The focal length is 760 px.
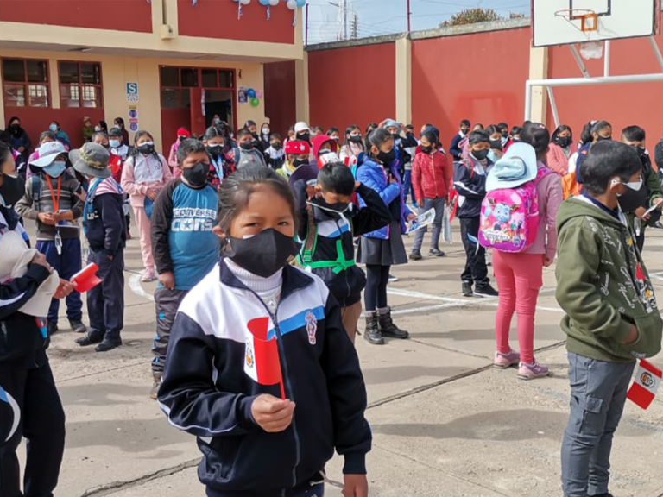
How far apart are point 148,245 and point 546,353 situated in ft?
16.6

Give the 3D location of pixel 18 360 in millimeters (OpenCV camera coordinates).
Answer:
(-1346, 481, 3216)

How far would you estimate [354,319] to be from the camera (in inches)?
202

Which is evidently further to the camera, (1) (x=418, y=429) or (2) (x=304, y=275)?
(1) (x=418, y=429)

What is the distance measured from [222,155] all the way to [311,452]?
617 centimetres

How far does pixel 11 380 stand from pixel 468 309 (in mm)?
5308

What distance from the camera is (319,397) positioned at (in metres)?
2.26

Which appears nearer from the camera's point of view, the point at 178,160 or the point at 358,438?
the point at 358,438

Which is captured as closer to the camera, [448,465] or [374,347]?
[448,465]

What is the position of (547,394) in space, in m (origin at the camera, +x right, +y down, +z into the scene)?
(1.48, 1.00, 5.22)

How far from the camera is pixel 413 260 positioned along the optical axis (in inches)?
418

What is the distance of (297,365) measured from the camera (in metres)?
2.22

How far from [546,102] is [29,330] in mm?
17853

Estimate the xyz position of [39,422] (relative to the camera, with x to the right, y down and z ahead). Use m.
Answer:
(-1.31, 0.78, 3.34)

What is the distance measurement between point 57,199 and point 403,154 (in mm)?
8918

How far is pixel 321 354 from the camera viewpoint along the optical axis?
2342 millimetres

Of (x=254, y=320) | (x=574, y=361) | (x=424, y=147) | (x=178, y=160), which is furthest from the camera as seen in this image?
(x=424, y=147)

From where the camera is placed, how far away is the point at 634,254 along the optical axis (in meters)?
3.47

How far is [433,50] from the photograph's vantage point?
21.9 m

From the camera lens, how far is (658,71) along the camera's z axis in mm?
17342

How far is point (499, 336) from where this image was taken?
5.71 metres

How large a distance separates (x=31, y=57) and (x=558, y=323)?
1673 centimetres

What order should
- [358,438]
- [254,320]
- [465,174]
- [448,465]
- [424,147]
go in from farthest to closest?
[424,147], [465,174], [448,465], [358,438], [254,320]
